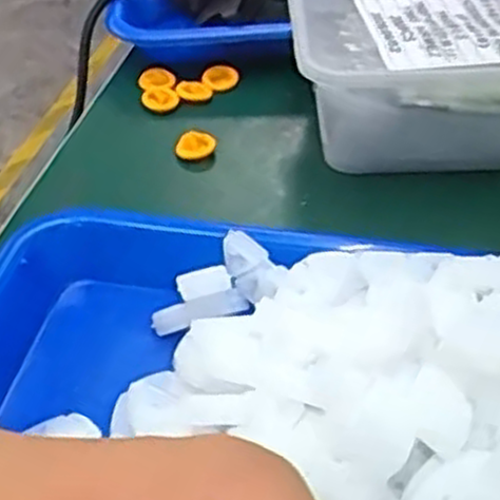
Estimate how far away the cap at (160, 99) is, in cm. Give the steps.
Edge pixels: (140, 100), (180, 100)
True size ~ 2.2 cm
Apparent size = 180 - 140 = 40 px
Focal length ~ 840 px
Distance = focal length * true size / apparent size = 840 * 2.2 / 40 = 46.2 cm
